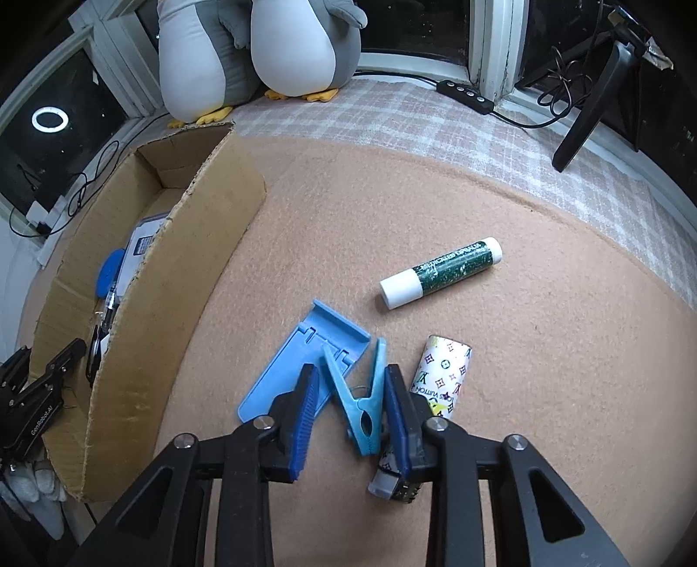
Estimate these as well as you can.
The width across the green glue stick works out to 15 mm.
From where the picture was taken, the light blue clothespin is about 112 mm away.
